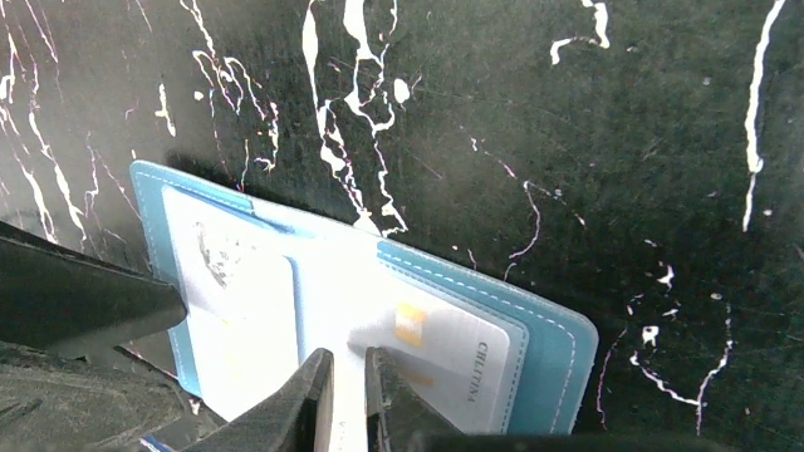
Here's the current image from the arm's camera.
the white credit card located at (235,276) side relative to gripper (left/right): left
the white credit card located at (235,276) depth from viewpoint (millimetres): 175
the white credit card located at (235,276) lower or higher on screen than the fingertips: higher
